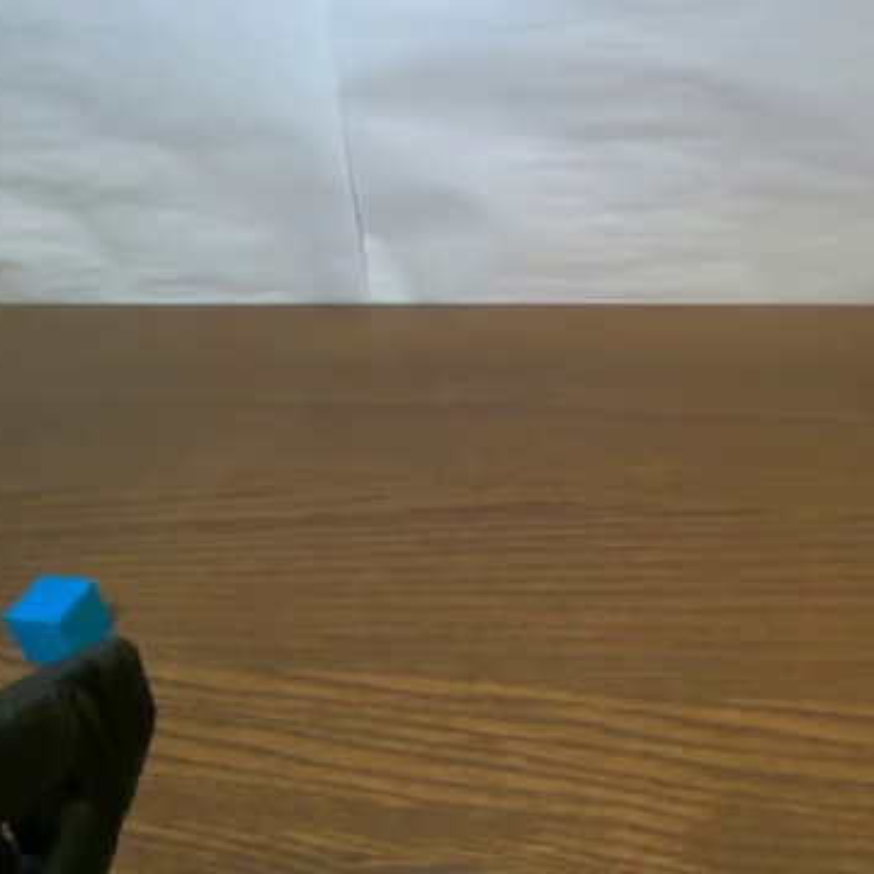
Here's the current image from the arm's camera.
Operator: Is the small blue cube inside 5 in of the manipulator's finger tips? True or false?
Robot: False.
